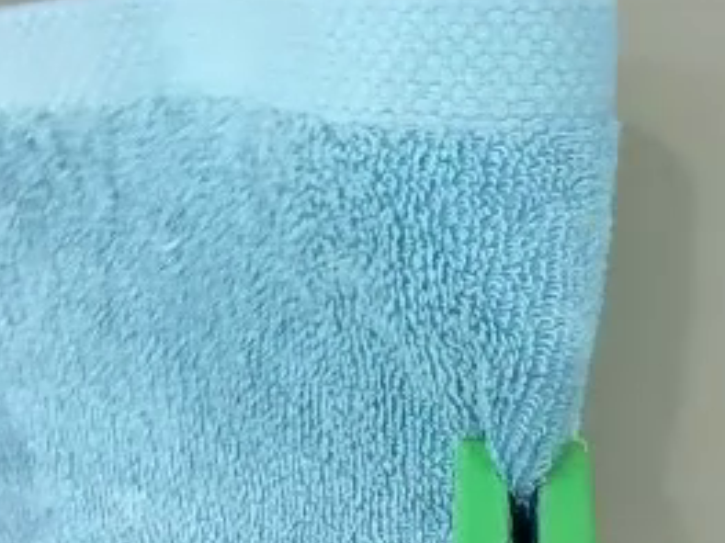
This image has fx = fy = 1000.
(1) What's the camera depth reading for the point at (348, 111) (millimetres)? Roughly is fine.
Solution: roughly 142 mm
(2) Give me the range from the camera to the point at (39, 351). Use millimetres. Roughly is fine.
Solution: roughly 173 mm
(3) Depth reading at the point at (20, 45) (millimetres)? Roughly is fine.
Solution: roughly 155 mm
(4) Tell me the distance between the point at (197, 23) and the point at (500, 398). Use millimetres. Roughly is fine.
Solution: roughly 72 mm
(5) Distance of the point at (500, 398) from the lens (millimetres)? Roughly is fine.
Solution: roughly 144 mm
(6) Please compute the straight-line distance between the point at (348, 111) and the point at (301, 89). Use millimetres. Roughly is fine.
Solution: roughly 8 mm
